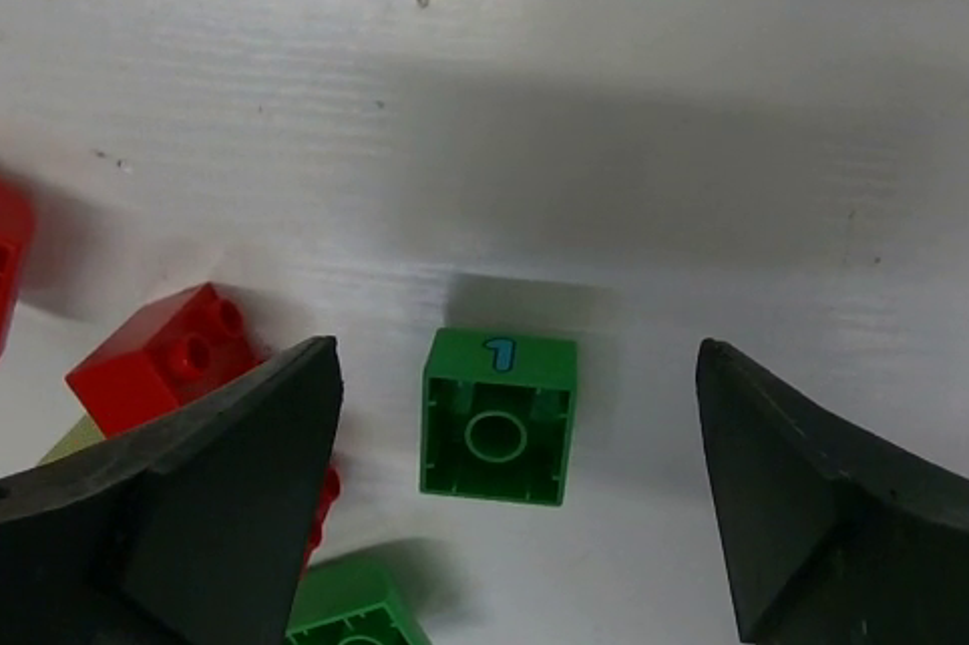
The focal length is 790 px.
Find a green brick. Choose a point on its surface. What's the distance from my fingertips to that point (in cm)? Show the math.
Where the fingertips would meet: at (515, 359), depth ≈ 14.9 cm
Green brick: at (499, 392), depth ≈ 16.7 cm
Ahead = object depth − fingertip depth = 16.7 − 14.9 = 1.8 cm
Right of the fingertips ≈ -0.4 cm
Down from the fingertips ≈ 1.0 cm
Straight-line distance = √(ahead² + right² + down²) = √(1.8² + (-0.4)² + 1.0²) = 2.1 cm
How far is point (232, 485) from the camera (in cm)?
9.9
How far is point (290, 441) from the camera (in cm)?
12.0
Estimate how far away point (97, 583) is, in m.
0.07
